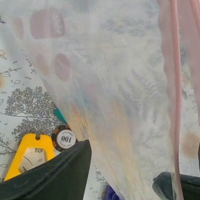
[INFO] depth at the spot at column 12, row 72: 38.6 cm
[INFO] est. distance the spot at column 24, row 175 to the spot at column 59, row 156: 2.4 cm
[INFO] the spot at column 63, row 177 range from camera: 10.5 cm
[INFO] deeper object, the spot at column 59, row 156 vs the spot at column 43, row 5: the spot at column 43, row 5
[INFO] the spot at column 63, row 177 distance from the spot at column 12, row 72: 30.6 cm
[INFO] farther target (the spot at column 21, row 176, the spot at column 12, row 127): the spot at column 12, row 127
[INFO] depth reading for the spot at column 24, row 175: 9.8 cm
